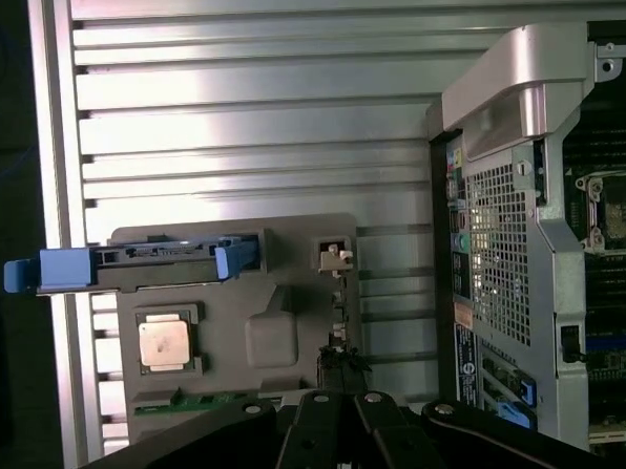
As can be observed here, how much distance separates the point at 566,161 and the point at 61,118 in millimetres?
454

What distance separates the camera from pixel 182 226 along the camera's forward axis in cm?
37.4

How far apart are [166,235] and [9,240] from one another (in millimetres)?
1040

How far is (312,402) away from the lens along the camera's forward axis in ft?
0.340

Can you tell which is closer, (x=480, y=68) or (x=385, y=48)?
(x=480, y=68)

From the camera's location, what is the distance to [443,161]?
36.3 centimetres

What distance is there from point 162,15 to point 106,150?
13.2cm

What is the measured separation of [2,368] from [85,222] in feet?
3.620

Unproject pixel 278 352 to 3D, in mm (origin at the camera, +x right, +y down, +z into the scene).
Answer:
(-19, 67, 235)

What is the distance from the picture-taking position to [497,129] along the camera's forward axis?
0.876 feet

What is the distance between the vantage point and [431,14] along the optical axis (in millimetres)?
376

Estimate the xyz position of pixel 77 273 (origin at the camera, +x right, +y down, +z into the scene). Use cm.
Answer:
(-12.4, 2.0, 21.8)

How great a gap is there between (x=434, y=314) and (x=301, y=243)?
13.9cm

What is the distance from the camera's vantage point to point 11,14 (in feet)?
3.755

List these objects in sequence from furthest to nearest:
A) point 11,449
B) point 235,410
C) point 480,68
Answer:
point 11,449, point 480,68, point 235,410

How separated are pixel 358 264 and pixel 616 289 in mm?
233

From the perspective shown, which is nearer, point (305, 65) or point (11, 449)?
point (305, 65)

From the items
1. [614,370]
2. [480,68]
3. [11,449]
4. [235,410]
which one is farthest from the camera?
[11,449]

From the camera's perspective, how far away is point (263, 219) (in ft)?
1.224

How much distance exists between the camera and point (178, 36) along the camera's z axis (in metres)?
0.374

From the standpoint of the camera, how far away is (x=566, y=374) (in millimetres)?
214

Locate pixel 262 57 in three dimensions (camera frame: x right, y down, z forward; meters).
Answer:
(-0.046, -0.161, 0.376)

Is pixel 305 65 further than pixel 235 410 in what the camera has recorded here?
Yes
